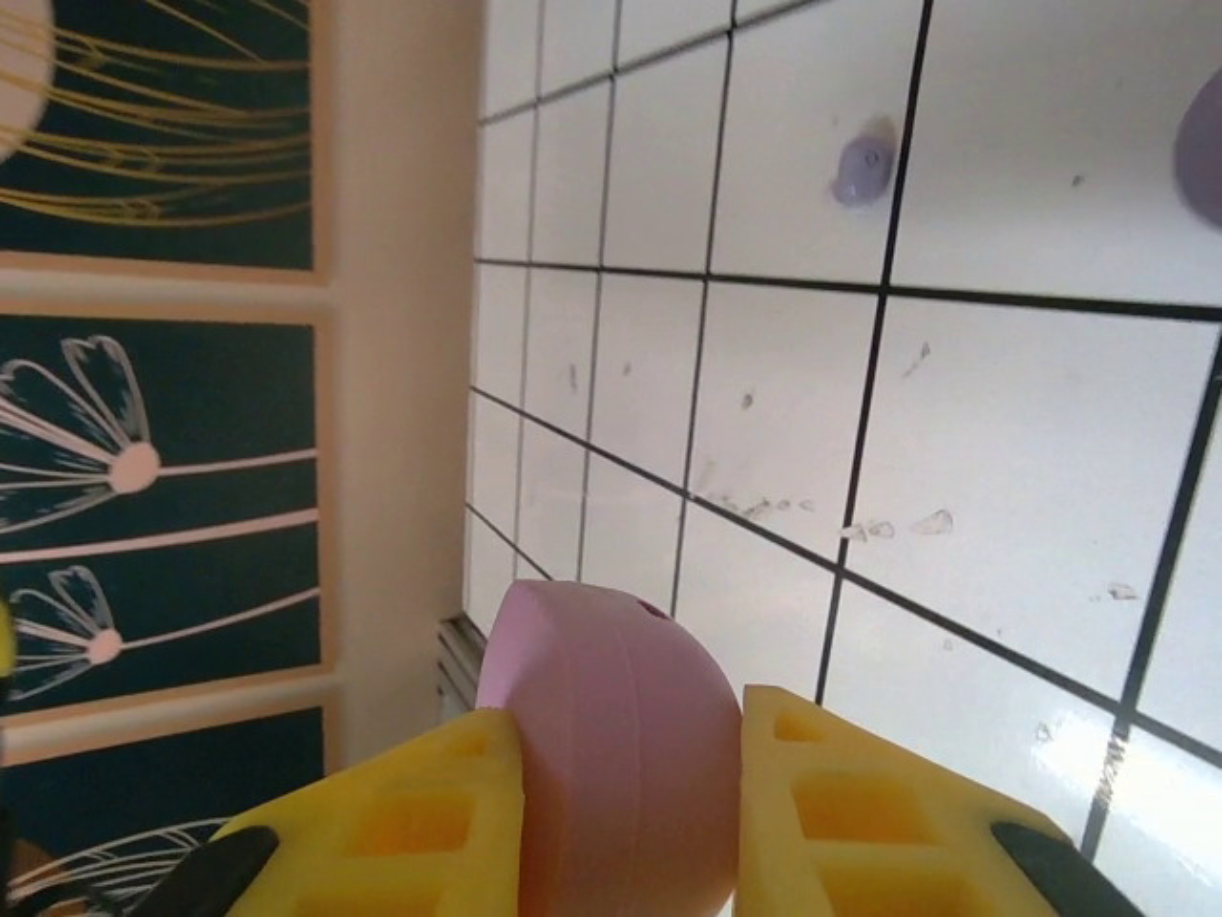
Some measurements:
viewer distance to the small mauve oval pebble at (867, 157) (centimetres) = 24
